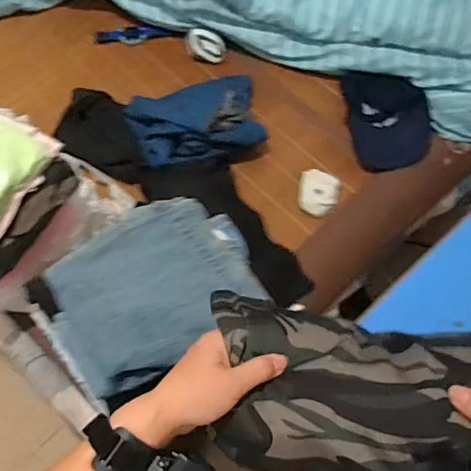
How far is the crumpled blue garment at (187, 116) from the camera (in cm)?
103.6
